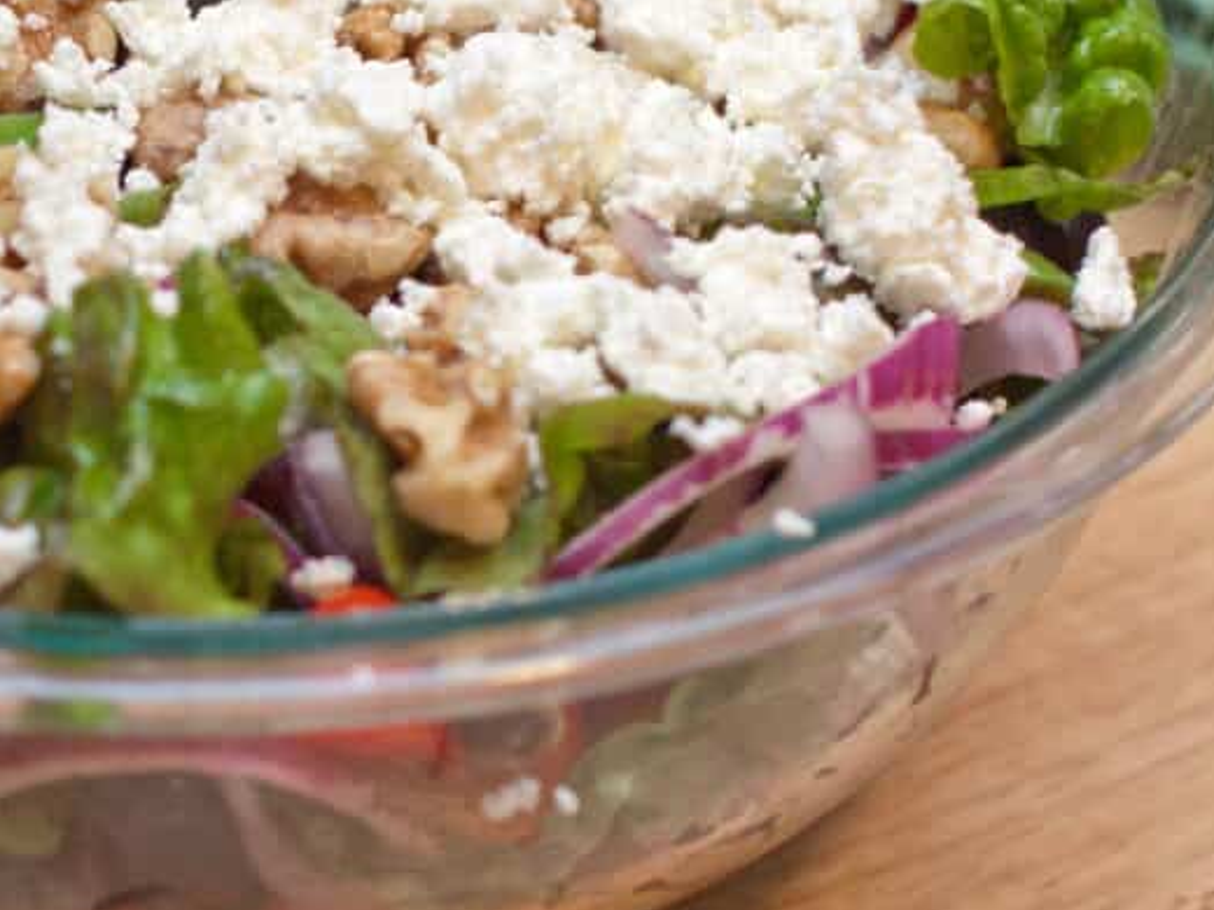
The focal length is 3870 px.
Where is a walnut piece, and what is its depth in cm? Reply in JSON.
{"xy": [444, 439], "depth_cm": 45.9}
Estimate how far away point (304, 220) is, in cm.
50.1
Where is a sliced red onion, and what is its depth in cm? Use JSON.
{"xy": [785, 439], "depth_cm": 47.1}
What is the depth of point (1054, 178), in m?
0.53
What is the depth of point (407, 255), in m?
0.50
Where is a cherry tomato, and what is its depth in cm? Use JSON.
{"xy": [379, 736], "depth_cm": 43.8}
